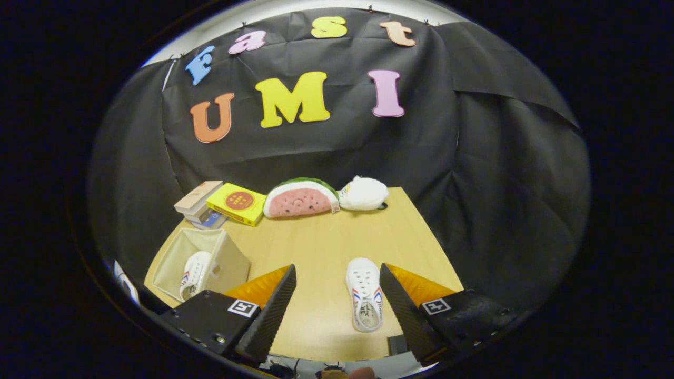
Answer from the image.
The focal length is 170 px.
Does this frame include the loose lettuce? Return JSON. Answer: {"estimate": false}
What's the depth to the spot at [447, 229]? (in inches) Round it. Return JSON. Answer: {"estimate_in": 37}
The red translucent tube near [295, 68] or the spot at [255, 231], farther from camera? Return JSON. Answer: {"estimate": null}
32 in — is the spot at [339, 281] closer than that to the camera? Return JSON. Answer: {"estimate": true}
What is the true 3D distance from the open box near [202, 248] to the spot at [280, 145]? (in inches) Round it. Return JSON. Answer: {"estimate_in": 26}
